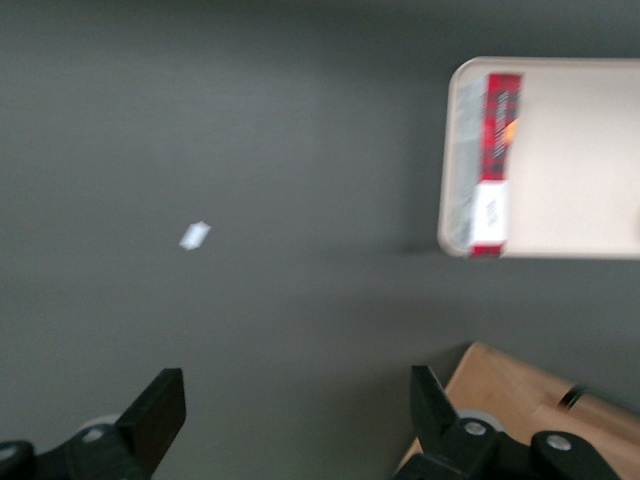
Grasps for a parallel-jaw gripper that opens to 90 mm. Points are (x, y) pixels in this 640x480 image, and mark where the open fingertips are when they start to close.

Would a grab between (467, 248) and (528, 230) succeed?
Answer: No

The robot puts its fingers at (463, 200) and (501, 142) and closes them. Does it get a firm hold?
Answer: No

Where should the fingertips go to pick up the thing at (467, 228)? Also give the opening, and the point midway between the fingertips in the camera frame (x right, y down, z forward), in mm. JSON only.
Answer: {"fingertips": [[450, 176], [514, 161]], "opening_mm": 80, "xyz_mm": [195, -93, 472]}

